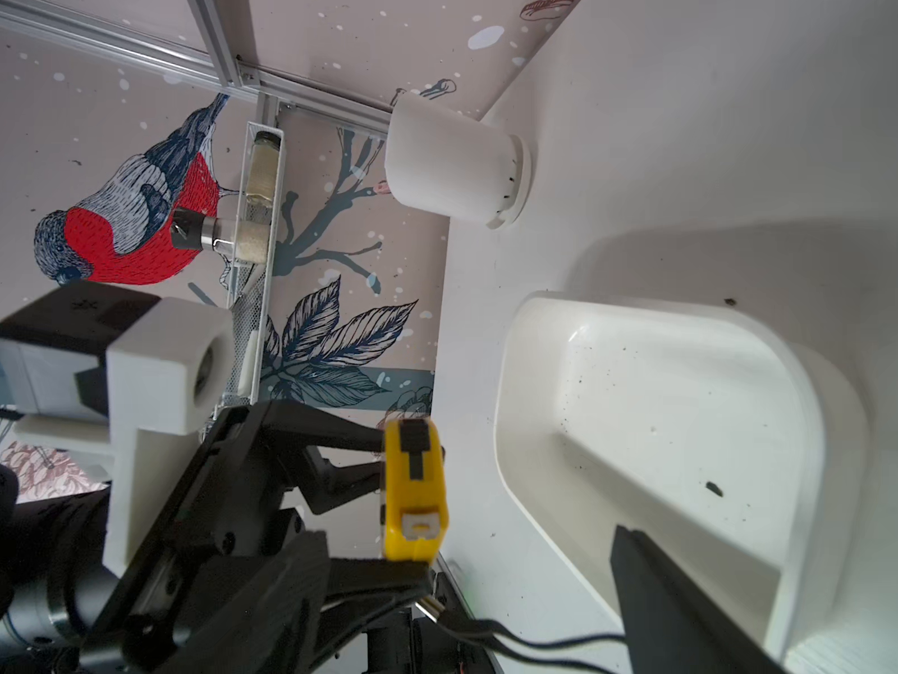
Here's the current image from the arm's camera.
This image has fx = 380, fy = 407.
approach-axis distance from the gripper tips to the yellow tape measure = 3.7 cm.
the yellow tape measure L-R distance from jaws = Left: 2.0 cm.
